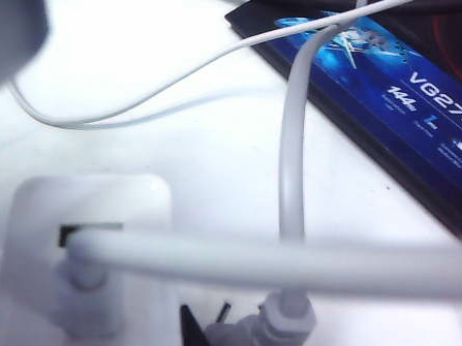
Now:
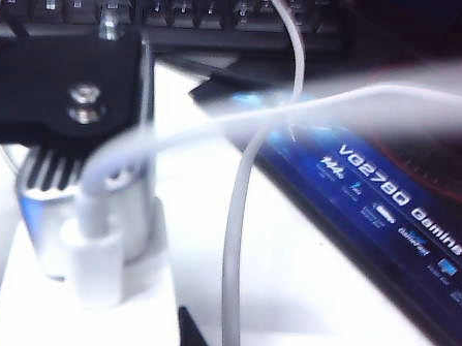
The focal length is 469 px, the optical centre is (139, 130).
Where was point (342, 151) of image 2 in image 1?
[413, 79]
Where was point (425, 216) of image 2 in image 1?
out of view
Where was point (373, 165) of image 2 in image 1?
[451, 95]
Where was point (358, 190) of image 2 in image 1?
[434, 124]
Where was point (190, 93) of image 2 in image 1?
[226, 17]
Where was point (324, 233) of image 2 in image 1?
[391, 175]
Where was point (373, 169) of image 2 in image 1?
[452, 100]
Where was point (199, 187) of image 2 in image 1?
[239, 122]
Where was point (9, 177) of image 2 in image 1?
[18, 111]
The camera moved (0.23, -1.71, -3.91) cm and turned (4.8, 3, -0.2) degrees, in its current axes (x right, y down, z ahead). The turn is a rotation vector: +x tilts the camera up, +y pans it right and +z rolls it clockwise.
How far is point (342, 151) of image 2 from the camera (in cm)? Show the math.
Match in image 1: (413, 79)
Lens distortion: small
With the camera's turn undone = (413, 79) rotated by (-4.8, -3, 0.2) degrees = (380, 120)
Parallax in x = 380 - 342 = 38 px
Pixels from centre = 380 - 139 = 241 px
Depth = (focal length * move right - pixels from centre * move ahead) / parallax = (469 * 0.23 - 241 * (-3.91)) / 38 = (107.87 - (-942.31)) / 38 = 1050.18 / 38 = 27.6 cm
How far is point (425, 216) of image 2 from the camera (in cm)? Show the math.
Match in image 1: out of view, so can't triangulate
Estimated depth ≈ 25.0 cm
